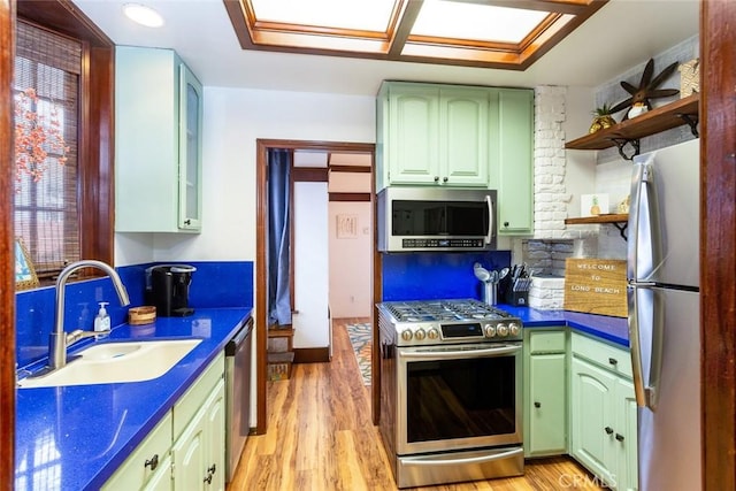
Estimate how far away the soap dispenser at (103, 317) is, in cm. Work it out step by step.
Edges: (101, 301), (103, 335)
Physical size ~ 16.7 cm
Apparent size = sqrt((103 - 101)**2 + (335 - 301)**2) = 34 px
Focal length ~ 340 px
Depth = focal length * physical size / apparent size = 340 * 16.7 / 34 = 167.0 cm
